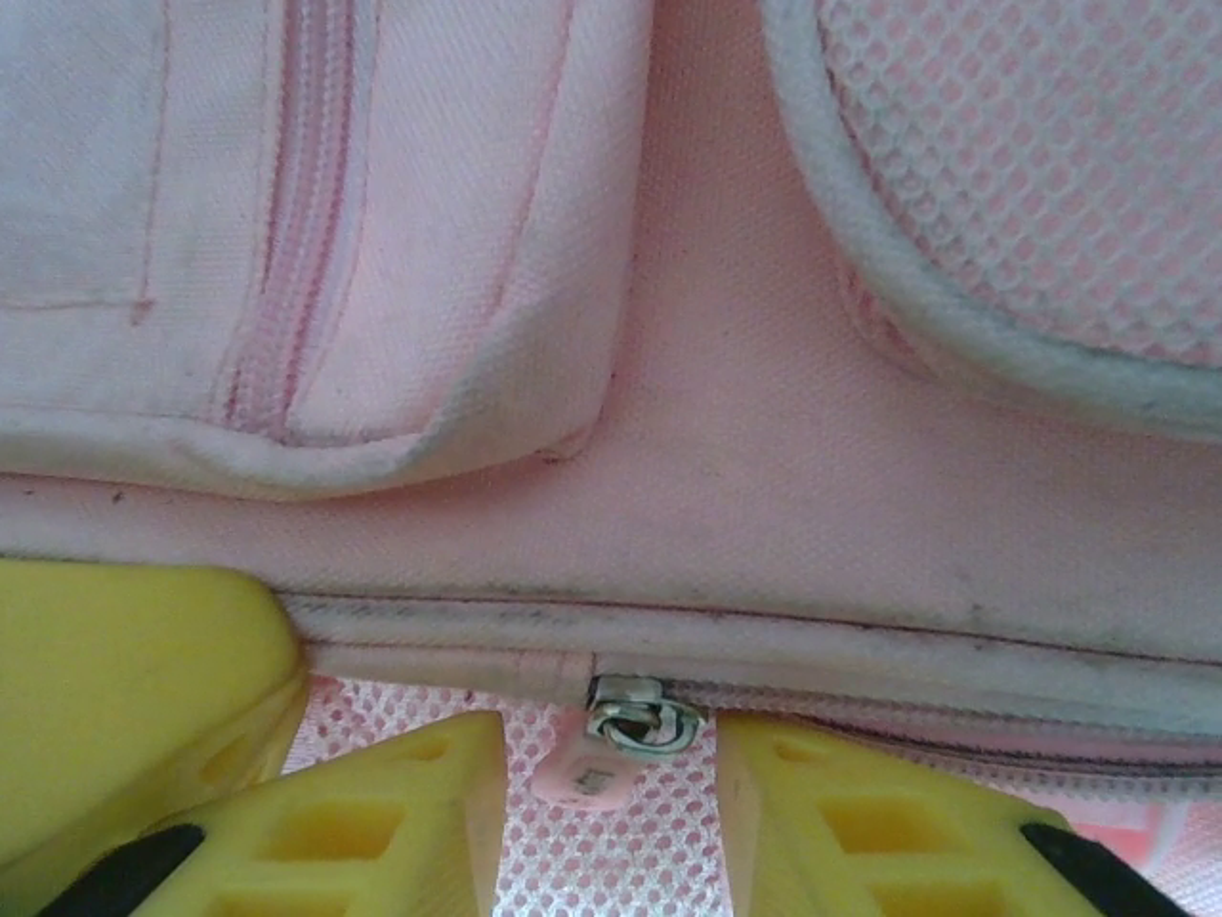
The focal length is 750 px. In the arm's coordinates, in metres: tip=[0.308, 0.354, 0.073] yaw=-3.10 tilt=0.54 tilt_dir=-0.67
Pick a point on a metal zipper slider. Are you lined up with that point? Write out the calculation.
Metal zipper slider: at (642, 713)
Where the gripper would land: (616, 750)
Gap right in the picture: about 0.006 m
Gap up in the picture: about 0.010 m
Picture right, in the arm's axes = (cos(yaw), sin(yaw)) = (cos(-3.10), sin(-3.10)) = (-0.999, -0.042)
Picture up, in the arm's axes = (-sin(yaw), cos(yaw)) = (0.042, -0.999)
Move = gap right * picture right + gap up * picture up = 0.006 * (-0.999, -0.042) + 0.010 * (0.042, -0.999) = (-0.006, -0.010) m
Target = tip + move = (0.308, 0.354) + (-0.006, -0.010) = (0.302, 0.344) m
Length of the move = sqrt((-0.006)^2 + (-0.010)^2) = 0.012 m
Lined up (within 0.02 m)? 0.012 < 0.02, so yes
